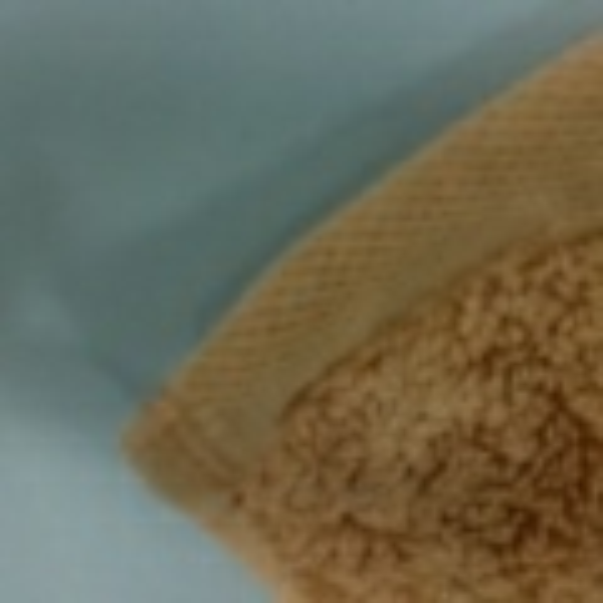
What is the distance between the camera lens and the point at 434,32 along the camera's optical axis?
6.9cm

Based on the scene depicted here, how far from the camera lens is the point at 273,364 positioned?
2.75 inches

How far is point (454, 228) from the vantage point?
6.9 centimetres

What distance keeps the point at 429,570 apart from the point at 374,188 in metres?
0.041

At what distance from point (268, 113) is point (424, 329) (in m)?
0.025

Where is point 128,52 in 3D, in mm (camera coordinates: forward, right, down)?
(71, -18, -25)

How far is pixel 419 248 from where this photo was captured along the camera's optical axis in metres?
0.069

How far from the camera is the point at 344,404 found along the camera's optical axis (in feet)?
0.247

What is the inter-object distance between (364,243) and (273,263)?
0.034ft

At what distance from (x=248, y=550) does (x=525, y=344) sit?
0.118 feet

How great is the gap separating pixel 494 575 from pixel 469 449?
0.015 metres

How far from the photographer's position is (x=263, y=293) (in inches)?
2.70

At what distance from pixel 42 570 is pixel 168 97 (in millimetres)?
53

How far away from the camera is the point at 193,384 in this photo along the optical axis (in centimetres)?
6.7

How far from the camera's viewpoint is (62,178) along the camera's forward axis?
0.074 metres

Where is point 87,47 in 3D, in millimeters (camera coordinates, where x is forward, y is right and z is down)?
(71, -22, -26)

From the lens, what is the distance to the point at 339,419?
0.248 ft

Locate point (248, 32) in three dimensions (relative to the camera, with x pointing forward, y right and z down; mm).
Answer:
(70, -7, -27)
